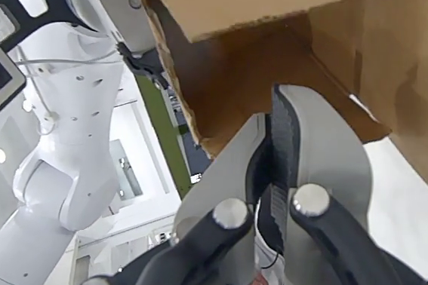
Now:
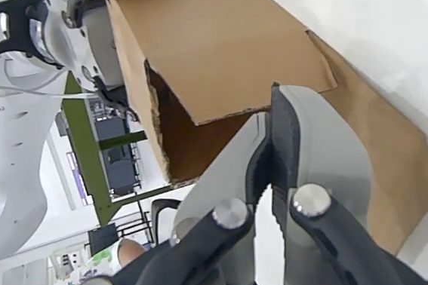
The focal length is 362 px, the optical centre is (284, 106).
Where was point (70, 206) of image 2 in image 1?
[164, 189]
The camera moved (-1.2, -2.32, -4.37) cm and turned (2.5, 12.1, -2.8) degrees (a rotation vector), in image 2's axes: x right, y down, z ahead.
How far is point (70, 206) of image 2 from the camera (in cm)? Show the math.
Match in image 1: (164, 189)
Lens distortion: too large to triangulate
Estimated depth ≈ 514.0 cm
